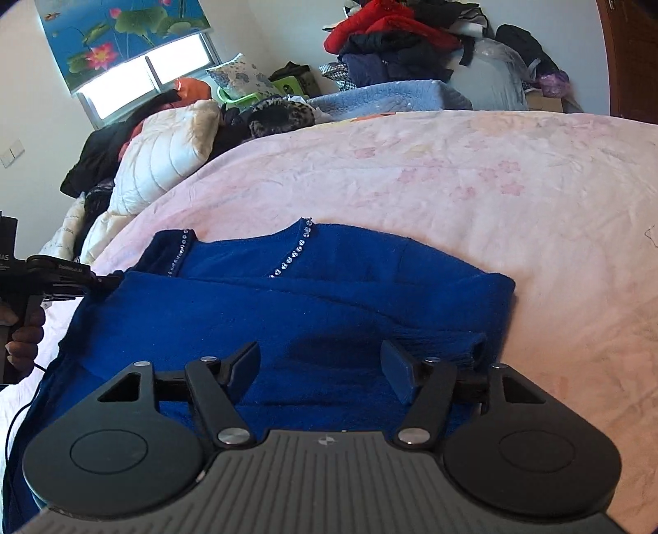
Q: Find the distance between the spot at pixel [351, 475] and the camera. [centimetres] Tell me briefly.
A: The depth of the spot at pixel [351, 475] is 4.6 cm.
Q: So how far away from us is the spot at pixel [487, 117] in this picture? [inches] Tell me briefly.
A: The spot at pixel [487, 117] appears at a camera distance of 13.3 in.
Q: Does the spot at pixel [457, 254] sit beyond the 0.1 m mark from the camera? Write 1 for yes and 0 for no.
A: 1
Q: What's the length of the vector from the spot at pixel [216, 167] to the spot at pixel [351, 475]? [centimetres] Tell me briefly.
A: Between the spot at pixel [216, 167] and the spot at pixel [351, 475], the distance is 57.5 cm.
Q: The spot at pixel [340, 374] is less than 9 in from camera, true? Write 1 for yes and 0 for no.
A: 1
